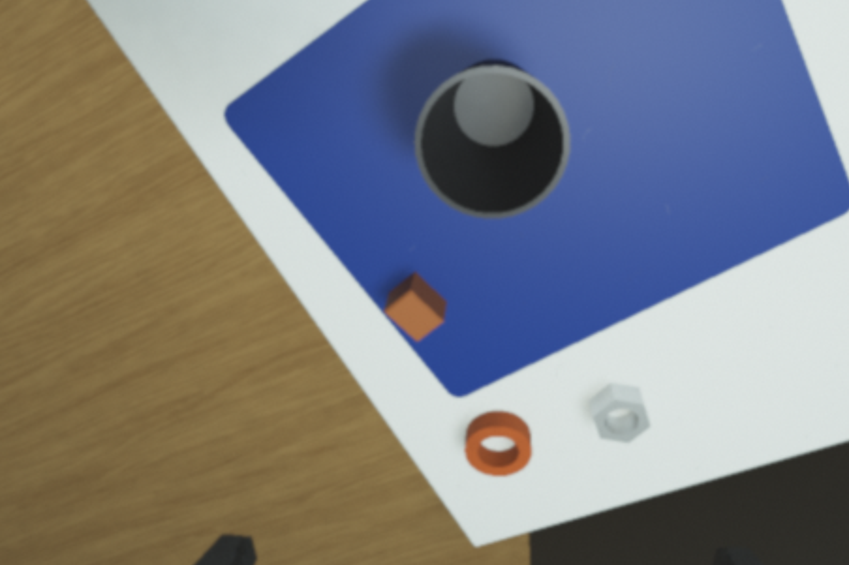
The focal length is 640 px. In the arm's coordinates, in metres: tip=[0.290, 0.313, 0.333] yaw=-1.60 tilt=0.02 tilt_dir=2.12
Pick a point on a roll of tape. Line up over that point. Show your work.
Roll of tape: pixel (491, 457)
Going straight down, the gripper lands at: (496, 89)
Offset right in the image ≈ 0.002 m
Offset up in the image ≈ -0.284 m
Image right, in the arm's axes = (cos(yaw), sin(yaw)) = (cos(-1.60), sin(-1.60)) = (-0.029, -1.000)
Image up, in the arm's axes = (-sin(yaw), cos(yaw)) = (1.000, -0.029)
Move = offset right × image right + offset up × image up = 0.002 × (-0.029, -1.000) + (-0.284) × (1.000, -0.029) = (-0.284, 0.006) m
Target = tip + move = (0.290, 0.313) + (-0.284, 0.006) = (0.006, 0.319) m
Distance to move = √((-0.284)² + 0.006²) = 0.284 m
Lined up before the move (within 0.02 m)? 0.284 ≥ 0.02, so no
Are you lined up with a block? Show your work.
Block: pixel (416, 306)
Going straight down, the gripper lands at: (496, 89)
Offset right in the image ≈ -0.049 m
Offset up in the image ≈ -0.133 m
Image right, in the arm's axes = (cos(yaw), sin(yaw)) = (cos(-1.60), sin(-1.60)) = (-0.029, -1.000)
Image up, in the arm's axes = (-sin(yaw), cos(yaw)) = (1.000, -0.029)
Move = offset right × image right + offset up × image up = -0.049 × (-0.029, -1.000) + (-0.133) × (1.000, -0.029) = (-0.132, 0.053) m
Target = tip + move = (0.290, 0.313) + (-0.132, 0.053) = (0.158, 0.366) m
Distance to move = √((-0.132)² + 0.053²) = 0.142 m
Lined up (within 0.02 m)? 0.142 ≥ 0.02, so no
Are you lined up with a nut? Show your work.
Nut: pixel (622, 423)
Going straight down, the gripper lands at: (496, 89)
Offset right in the image ≈ 0.101 m
Offset up in the image ≈ -0.245 m
Image right, in the arm's axes = (cos(yaw), sin(yaw)) = (cos(-1.60), sin(-1.60)) = (-0.029, -1.000)
Image up, in the arm's axes = (-sin(yaw), cos(yaw)) = (1.000, -0.029)
Move = offset right × image right + offset up × image up = 0.101 × (-0.029, -1.000) + (-0.245) × (1.000, -0.029) = (-0.248, -0.094) m
Target = tip + move = (0.290, 0.313) + (-0.248, -0.094) = (0.042, 0.219) m
Distance to move = √((-0.248)² + (-0.094)²) = 0.265 m
Lined up (within 0.02 m)? 0.265 ≥ 0.02, so no
